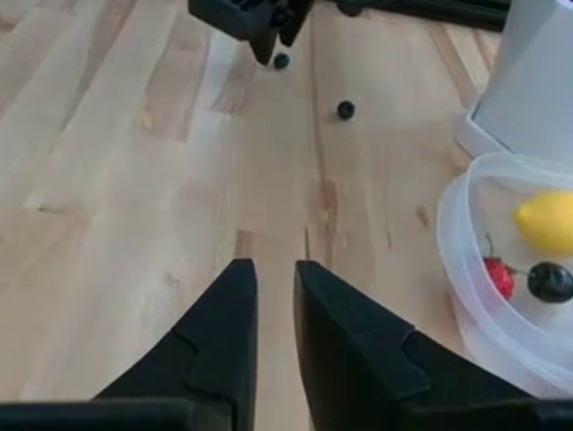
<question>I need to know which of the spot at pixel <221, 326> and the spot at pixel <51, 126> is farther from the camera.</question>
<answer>the spot at pixel <51, 126></answer>
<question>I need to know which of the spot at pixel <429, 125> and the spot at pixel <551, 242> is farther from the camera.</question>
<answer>the spot at pixel <429, 125></answer>
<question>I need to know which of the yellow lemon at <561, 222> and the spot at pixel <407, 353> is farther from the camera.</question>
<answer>the yellow lemon at <561, 222></answer>
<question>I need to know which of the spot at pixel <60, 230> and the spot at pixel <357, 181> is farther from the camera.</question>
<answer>the spot at pixel <357, 181></answer>
